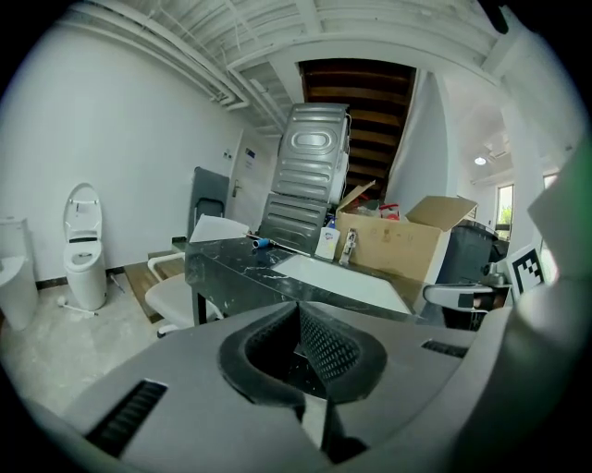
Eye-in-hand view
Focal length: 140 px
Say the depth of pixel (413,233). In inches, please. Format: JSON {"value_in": 22.6}
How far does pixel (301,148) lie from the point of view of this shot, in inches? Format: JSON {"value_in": 39.7}
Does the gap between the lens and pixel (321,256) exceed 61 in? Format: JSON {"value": false}
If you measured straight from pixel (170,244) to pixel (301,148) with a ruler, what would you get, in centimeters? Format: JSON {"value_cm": 212.0}
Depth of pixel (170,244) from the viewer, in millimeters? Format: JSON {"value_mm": 1612}
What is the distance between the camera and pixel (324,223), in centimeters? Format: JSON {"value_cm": 101.7}
